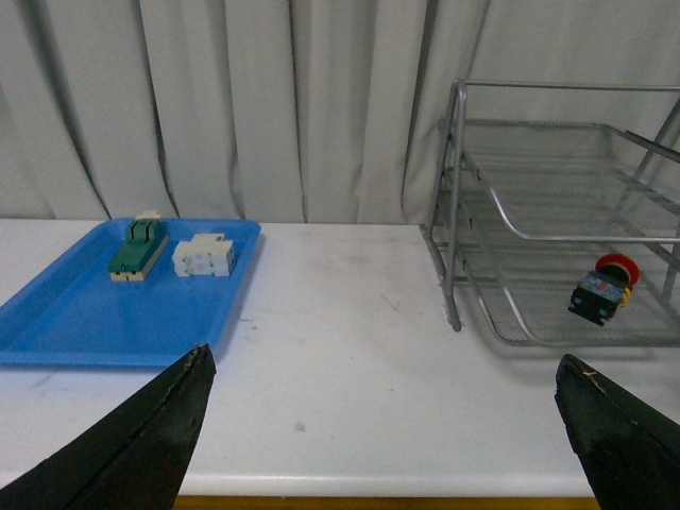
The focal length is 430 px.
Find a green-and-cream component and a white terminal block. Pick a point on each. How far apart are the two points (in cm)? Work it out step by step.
Green-and-cream component: at (139, 253), depth ≈ 60.3 cm
White terminal block: at (203, 256), depth ≈ 59.3 cm
Gap across the image ≈ 9.5 cm
Depth gap = 60.3 - 59.3 = 1.0 cm
Distance = √(gap across the image² + depth gap²) = √(9.5² + 1.0²) = 9.6 cm
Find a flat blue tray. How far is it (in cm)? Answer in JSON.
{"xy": [65, 320], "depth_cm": 51.5}
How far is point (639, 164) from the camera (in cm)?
64.4
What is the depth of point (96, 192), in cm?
72.3
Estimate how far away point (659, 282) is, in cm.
51.7
